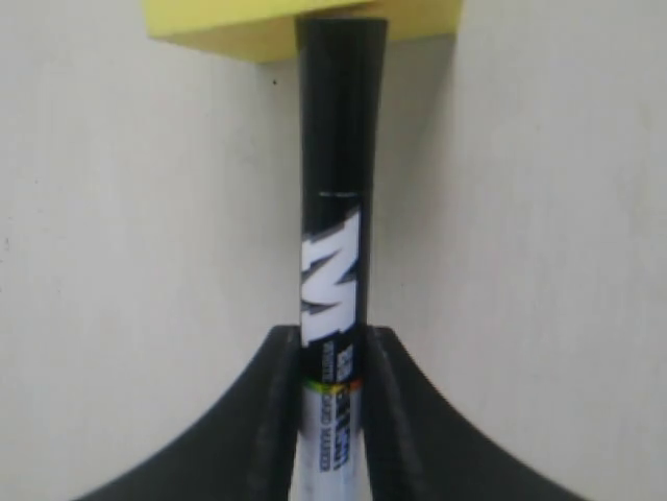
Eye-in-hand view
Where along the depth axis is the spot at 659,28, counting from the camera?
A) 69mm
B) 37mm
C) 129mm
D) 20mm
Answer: C)
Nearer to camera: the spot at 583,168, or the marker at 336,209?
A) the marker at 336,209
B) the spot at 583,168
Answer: A)
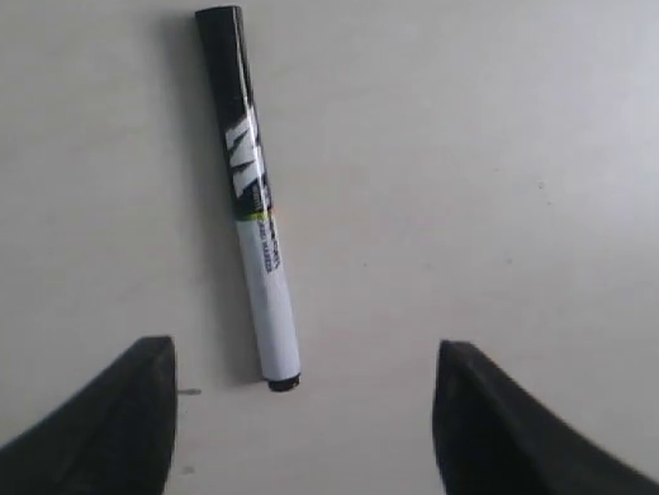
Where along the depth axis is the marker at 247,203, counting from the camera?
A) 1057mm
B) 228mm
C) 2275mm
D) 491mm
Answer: B)
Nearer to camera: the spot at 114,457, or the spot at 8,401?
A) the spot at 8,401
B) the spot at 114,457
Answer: B)
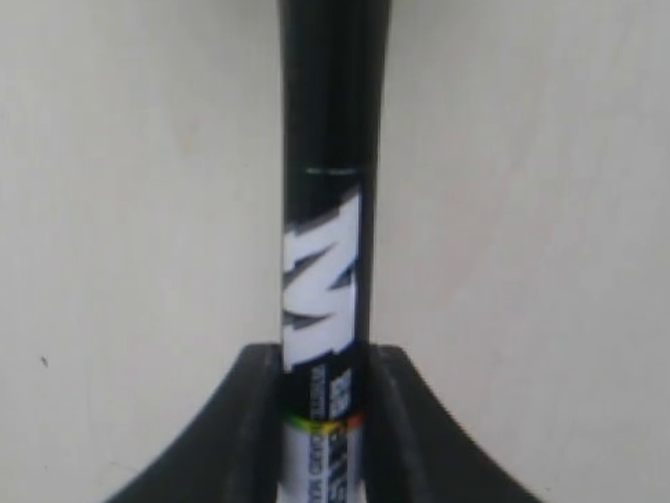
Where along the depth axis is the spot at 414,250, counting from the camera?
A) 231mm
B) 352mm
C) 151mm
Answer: C)
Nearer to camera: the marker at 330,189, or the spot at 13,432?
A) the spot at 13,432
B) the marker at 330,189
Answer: B)
